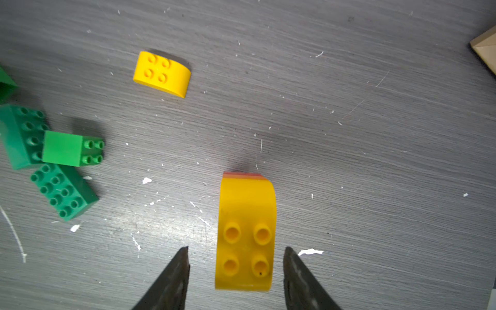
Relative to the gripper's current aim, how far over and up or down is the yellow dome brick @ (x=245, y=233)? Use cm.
right: 0.2 cm, then up: 1.3 cm

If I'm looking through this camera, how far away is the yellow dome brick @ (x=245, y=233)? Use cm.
~9.1 cm

